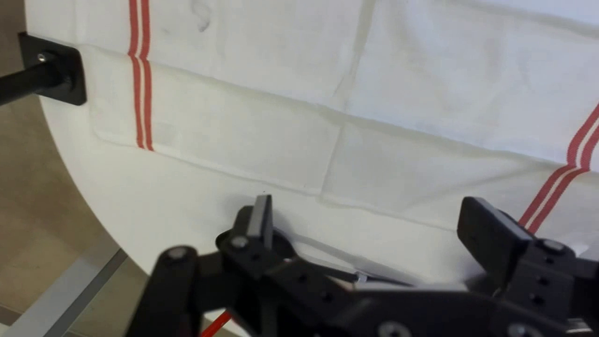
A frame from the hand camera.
Operator: What's nearer the camera in this picture, the surface at (x=416, y=59) or the surface at (x=456, y=190)?
Robot: the surface at (x=416, y=59)
Operator: The surface at (x=307, y=254) — depth?
Robot: 52.9 cm
Operator: Estimate how far from the lens the surface at (x=560, y=154) is.
Robot: 38.2 cm
